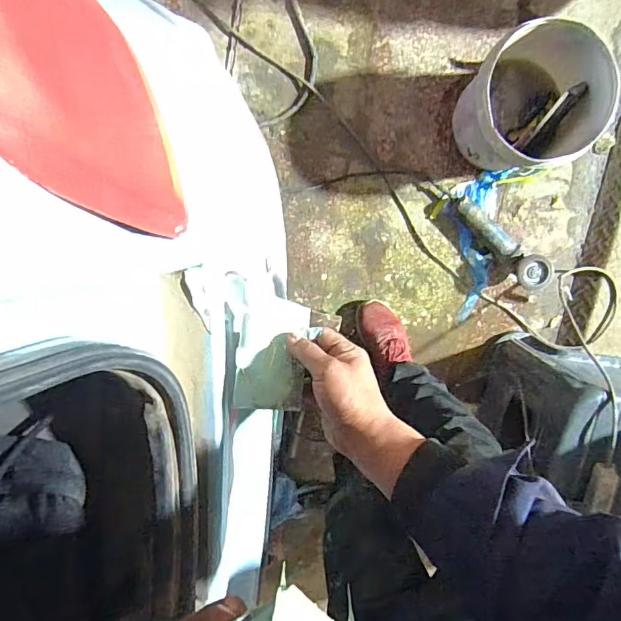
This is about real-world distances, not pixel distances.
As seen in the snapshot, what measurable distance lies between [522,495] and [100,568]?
47.5cm

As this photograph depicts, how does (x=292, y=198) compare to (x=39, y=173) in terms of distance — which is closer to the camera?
(x=39, y=173)

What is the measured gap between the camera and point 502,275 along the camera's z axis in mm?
1113

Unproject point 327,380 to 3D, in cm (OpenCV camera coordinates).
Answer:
(1.8, 7.0, 44.7)

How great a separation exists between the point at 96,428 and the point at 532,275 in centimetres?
96.1

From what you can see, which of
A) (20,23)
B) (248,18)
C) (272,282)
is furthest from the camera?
(248,18)

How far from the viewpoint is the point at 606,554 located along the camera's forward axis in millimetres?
291

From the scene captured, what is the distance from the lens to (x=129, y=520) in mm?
515

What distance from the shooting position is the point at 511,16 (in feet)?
3.296

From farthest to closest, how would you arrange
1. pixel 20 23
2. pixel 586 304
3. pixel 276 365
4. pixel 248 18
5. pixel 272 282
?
pixel 586 304, pixel 248 18, pixel 272 282, pixel 276 365, pixel 20 23

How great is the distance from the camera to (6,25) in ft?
0.706

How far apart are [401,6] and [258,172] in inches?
25.90

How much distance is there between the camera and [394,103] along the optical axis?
105.4 centimetres

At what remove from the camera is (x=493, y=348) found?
3.827ft

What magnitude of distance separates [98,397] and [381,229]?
30.98 inches

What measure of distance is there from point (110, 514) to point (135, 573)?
0.230ft

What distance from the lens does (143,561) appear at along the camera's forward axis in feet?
1.644

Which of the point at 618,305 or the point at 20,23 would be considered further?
the point at 618,305

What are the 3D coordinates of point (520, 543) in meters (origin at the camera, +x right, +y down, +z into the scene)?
(0.157, 0.174, 0.326)

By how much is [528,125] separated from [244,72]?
0.650 m

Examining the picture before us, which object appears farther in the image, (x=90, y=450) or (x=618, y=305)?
(x=618, y=305)

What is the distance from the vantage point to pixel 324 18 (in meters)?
1.014

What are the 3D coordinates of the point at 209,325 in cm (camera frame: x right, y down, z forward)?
(-10.5, 1.6, 48.0)
